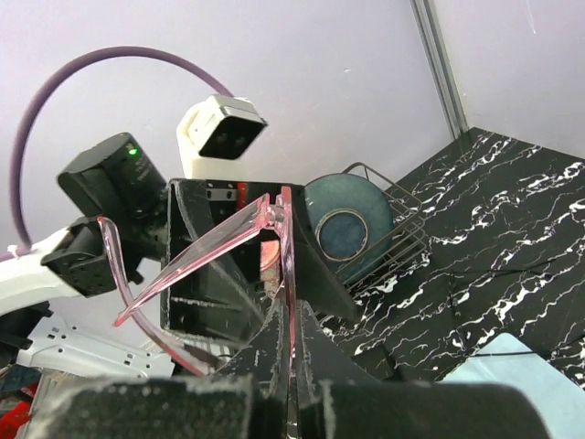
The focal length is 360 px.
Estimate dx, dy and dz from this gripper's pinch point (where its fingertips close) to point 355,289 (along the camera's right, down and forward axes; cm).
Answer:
(10.6, 9.7, 48.3)

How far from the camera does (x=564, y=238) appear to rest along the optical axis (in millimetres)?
505

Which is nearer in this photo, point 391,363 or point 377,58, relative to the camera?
point 391,363

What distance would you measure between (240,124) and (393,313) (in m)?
0.417

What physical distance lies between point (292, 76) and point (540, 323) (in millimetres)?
582

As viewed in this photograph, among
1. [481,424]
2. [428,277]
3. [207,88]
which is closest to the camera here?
[481,424]

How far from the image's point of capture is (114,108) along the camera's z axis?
2.062 feet

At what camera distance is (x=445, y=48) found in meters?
0.741

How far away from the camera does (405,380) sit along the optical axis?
31 mm

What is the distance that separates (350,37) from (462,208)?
15.50 inches

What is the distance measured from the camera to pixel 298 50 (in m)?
0.682

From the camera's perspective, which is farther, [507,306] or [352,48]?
[352,48]

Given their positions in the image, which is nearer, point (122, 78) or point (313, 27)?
point (122, 78)

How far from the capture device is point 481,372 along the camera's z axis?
0.032 metres

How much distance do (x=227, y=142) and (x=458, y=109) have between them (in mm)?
695

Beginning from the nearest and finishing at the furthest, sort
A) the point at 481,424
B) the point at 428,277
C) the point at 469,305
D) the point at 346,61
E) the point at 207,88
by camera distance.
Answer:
the point at 481,424 → the point at 469,305 → the point at 428,277 → the point at 207,88 → the point at 346,61

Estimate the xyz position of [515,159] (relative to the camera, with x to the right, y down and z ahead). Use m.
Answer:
(0.395, -0.115, 0.640)

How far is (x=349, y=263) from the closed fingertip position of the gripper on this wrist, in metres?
0.455

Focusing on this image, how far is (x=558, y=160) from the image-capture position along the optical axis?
59.3cm

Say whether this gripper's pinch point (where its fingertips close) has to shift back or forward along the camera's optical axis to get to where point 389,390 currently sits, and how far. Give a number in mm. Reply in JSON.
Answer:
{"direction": "back", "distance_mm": 116}

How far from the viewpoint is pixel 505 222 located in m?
0.568

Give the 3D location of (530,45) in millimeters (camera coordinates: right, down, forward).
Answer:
(385, -292, 581)

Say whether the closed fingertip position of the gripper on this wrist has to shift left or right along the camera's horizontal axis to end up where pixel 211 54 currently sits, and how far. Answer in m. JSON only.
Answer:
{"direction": "left", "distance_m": 0.149}

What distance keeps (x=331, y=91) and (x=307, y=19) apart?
0.142 m

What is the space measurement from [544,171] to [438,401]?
0.700 m

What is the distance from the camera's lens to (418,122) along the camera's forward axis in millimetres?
845

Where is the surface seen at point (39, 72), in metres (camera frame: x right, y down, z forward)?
(-0.414, -0.243, 0.572)
